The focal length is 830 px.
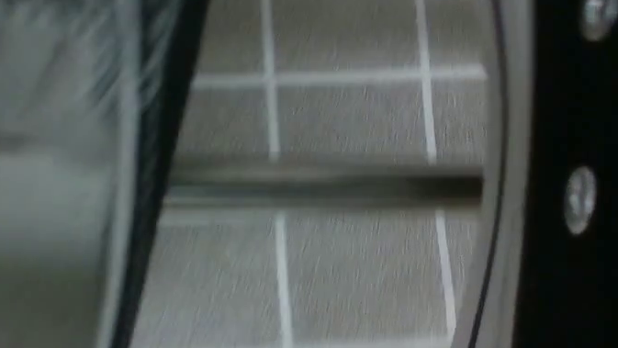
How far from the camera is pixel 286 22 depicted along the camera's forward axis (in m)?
0.254

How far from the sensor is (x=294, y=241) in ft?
0.788

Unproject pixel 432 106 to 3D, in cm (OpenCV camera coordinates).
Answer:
(3.7, -2.0, 25.8)

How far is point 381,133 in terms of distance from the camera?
25.3 centimetres

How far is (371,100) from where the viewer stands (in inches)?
10.02

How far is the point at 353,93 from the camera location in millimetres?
254

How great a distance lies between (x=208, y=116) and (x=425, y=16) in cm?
7.5

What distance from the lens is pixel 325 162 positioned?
0.247m

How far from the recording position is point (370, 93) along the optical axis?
255 millimetres

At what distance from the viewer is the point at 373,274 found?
0.243 m

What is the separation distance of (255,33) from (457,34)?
0.063 m

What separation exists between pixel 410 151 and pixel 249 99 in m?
0.051

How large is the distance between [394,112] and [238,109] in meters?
0.047

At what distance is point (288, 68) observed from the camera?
25.1 centimetres

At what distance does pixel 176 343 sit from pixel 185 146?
0.057 meters

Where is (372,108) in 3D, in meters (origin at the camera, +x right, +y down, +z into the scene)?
(0.019, -0.020, 0.254)

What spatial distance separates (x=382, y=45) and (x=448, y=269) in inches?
2.78

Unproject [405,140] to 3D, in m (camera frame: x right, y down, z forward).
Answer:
(0.029, -0.010, 0.254)
